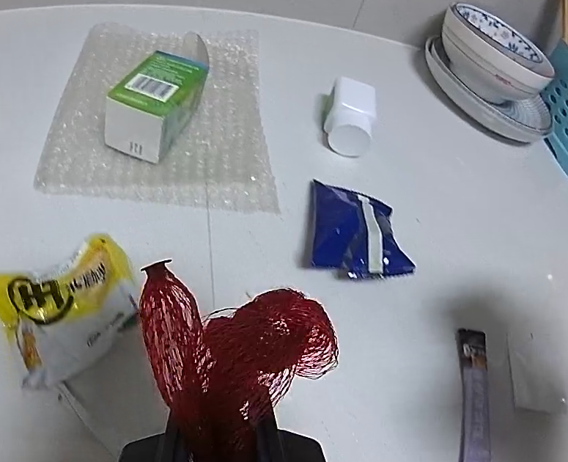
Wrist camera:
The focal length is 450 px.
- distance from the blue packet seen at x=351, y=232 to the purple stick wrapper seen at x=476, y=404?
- Measured point to point, the blue packet seen at x=351, y=232 and the purple stick wrapper seen at x=476, y=404 are 15.0 cm apart.
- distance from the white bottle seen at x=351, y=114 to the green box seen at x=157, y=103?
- Measured point to point, the white bottle seen at x=351, y=114 and the green box seen at x=157, y=103 are 16.0 cm apart.
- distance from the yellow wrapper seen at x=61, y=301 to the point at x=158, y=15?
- Measured point to point, the yellow wrapper seen at x=61, y=301 and the point at x=158, y=15 are 37.2 cm apart.
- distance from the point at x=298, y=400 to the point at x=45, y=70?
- Measured point to point, the point at x=298, y=400 and the point at x=45, y=70 are 36.5 cm apart.
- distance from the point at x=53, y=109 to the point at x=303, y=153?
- Measured point to point, the point at x=53, y=109 and the point at x=303, y=153 are 21.5 cm apart.
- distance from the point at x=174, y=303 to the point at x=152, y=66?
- Measured point to point, the point at x=174, y=303 and the point at x=152, y=66 are 25.2 cm apart.
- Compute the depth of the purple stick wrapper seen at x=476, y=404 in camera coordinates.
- The purple stick wrapper seen at x=476, y=404 appears at a camera distance of 28.2 cm.
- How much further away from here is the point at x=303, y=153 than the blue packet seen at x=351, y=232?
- How much farther the point at x=303, y=153 is than the blue packet seen at x=351, y=232 from the camera: 7.8 cm.
